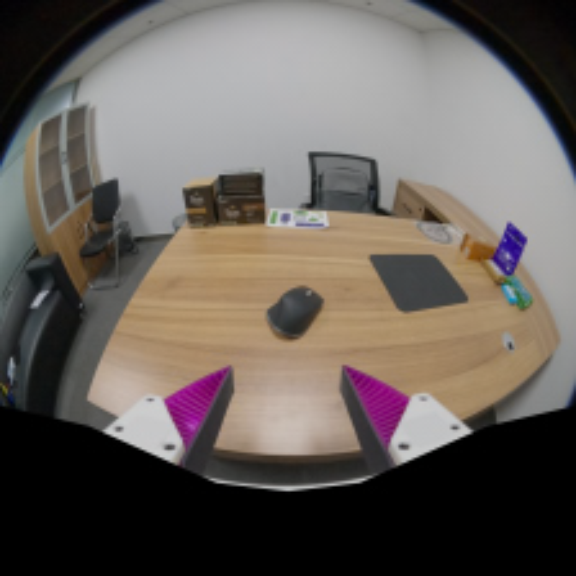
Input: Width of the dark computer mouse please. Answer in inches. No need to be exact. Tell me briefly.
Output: Around 3 inches, I'd say.
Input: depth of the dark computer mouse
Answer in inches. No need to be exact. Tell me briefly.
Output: I'd say 15 inches.
